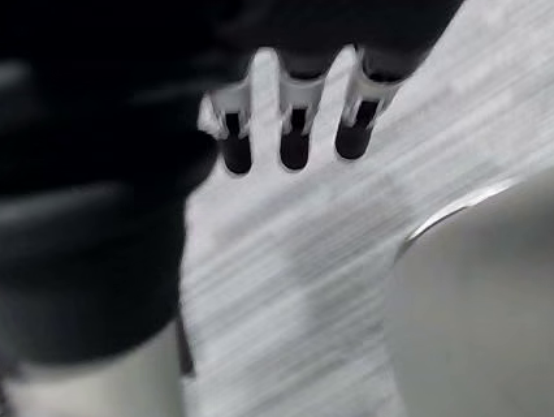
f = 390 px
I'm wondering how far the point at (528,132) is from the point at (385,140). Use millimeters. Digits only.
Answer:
177
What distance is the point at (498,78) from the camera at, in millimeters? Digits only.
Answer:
527
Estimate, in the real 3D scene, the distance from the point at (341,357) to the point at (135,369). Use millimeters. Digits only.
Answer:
506
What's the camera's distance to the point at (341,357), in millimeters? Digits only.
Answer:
544
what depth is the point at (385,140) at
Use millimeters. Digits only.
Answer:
560
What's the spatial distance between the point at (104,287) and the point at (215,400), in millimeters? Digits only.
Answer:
594
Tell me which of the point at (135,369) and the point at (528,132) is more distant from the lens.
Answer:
point at (528,132)
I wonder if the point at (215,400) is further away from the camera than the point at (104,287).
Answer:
yes
